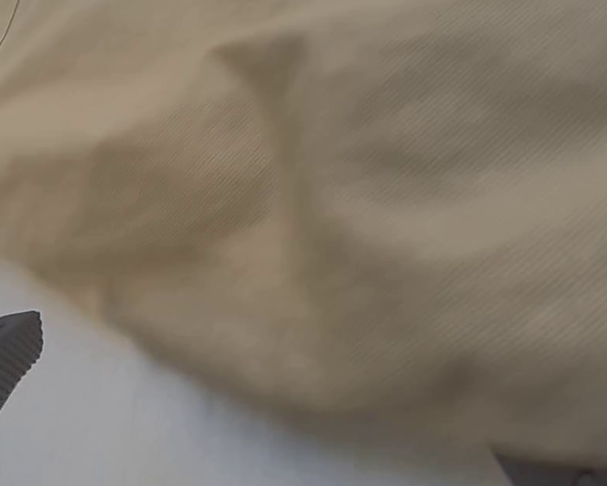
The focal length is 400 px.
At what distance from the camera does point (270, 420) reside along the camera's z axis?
0.116m

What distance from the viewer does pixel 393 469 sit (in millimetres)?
103

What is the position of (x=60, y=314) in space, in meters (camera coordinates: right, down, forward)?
(-0.096, 0.034, 0.150)

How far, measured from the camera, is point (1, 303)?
0.166 metres

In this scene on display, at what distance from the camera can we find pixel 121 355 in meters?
0.137

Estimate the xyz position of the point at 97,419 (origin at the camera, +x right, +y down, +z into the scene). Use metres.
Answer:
(-0.071, 0.068, 0.137)

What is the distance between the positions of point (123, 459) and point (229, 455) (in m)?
0.043

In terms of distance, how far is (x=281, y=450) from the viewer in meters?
0.114

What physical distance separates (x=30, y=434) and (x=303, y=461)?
12.2 centimetres

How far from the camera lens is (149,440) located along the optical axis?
0.422ft

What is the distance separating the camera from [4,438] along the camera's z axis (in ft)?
0.516

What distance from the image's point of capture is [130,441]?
0.131 m

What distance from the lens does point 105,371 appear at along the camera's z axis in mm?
138

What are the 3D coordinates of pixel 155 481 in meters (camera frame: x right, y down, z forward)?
(-0.044, 0.082, 0.126)
